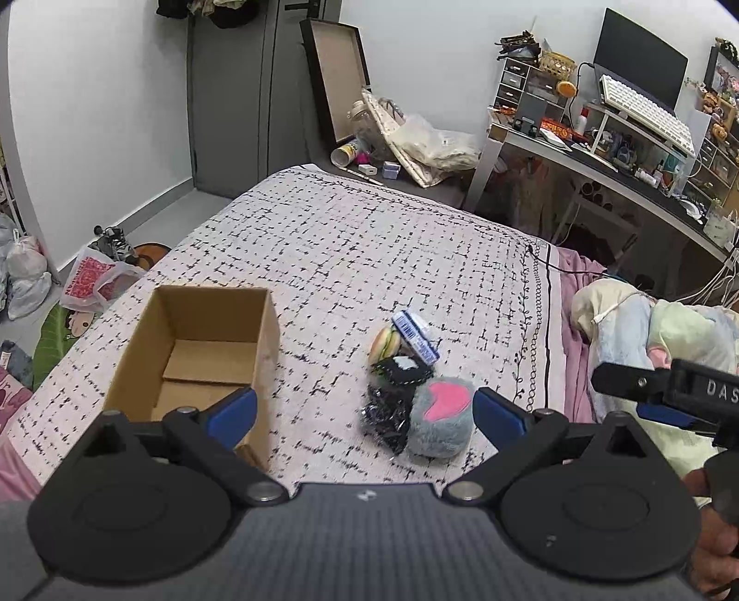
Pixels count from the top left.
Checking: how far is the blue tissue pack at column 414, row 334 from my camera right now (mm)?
392 mm

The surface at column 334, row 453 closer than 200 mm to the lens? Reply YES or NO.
NO

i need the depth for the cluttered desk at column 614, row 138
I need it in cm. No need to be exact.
76 cm

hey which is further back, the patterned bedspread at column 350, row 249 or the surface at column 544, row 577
The patterned bedspread at column 350, row 249

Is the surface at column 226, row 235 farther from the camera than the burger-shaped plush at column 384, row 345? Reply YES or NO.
YES

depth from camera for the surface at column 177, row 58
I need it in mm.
1089 mm

